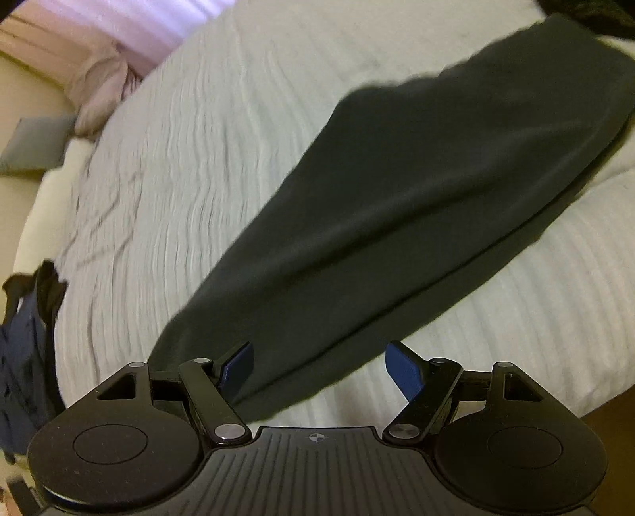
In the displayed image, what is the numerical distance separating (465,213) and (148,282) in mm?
439

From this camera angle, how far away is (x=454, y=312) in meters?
0.202

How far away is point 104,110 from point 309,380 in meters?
1.420

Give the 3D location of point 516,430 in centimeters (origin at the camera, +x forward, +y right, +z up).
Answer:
(4.6, 4.8, -3.7)

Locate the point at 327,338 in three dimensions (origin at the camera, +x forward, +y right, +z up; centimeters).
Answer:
(24.2, 1.6, -5.8)

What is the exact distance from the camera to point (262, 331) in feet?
0.891

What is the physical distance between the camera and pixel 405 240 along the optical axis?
0.739ft

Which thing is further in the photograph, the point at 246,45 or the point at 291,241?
the point at 246,45

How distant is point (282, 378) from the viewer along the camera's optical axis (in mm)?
256

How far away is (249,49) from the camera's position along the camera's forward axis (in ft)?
1.563

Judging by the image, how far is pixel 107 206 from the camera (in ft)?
1.909

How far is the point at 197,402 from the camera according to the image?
0.067 metres

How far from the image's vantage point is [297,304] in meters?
0.260

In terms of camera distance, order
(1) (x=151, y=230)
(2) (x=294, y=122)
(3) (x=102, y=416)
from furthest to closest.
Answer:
(1) (x=151, y=230) → (2) (x=294, y=122) → (3) (x=102, y=416)

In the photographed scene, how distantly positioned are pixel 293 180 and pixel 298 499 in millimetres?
284

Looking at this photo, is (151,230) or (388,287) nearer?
(388,287)

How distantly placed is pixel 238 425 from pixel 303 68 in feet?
1.513

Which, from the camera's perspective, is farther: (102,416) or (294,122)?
(294,122)

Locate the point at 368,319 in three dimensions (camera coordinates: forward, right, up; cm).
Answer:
(22.9, 4.9, -4.0)

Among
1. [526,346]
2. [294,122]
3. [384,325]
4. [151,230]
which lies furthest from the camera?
[151,230]

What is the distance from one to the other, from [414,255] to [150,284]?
0.383 metres

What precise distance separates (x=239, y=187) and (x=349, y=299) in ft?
0.697

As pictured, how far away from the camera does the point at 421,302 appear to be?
21.4cm
